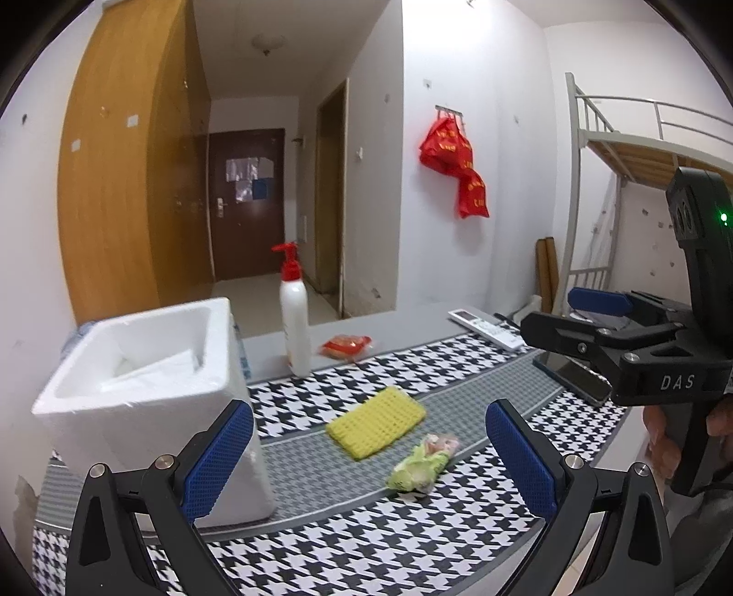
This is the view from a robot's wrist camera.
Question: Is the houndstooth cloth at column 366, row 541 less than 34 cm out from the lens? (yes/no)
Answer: Yes

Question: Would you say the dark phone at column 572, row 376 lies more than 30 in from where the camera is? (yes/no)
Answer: No

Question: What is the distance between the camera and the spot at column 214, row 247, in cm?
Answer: About 325.3 cm

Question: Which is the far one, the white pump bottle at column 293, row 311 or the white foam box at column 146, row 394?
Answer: The white pump bottle

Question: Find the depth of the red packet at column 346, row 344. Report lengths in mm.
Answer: About 477 mm

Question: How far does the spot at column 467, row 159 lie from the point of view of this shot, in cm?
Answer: About 129.3 cm

